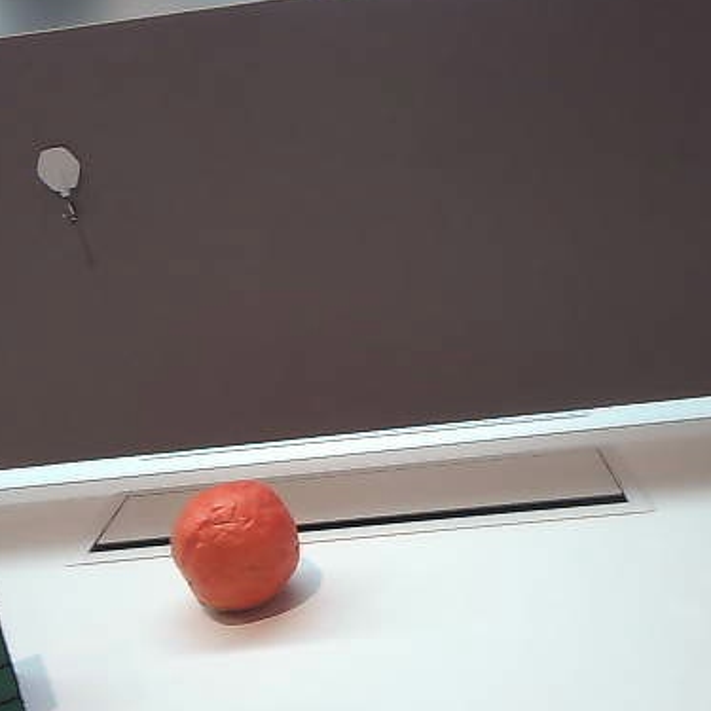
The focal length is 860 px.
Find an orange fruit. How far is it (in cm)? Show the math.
Location: (234, 543)
Opposite edges: (209, 489), (265, 601)
Apparent size = √((265 − 209)² + (601 − 489)²) = 125 px
True size ≈ 7.1 cm
Distance = focal length × true size ÷ apparent size = 860 × 7.1 ÷ 125 = 48.8 cm
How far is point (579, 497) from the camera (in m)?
0.580
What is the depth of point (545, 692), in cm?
39.7
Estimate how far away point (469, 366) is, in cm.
66.7
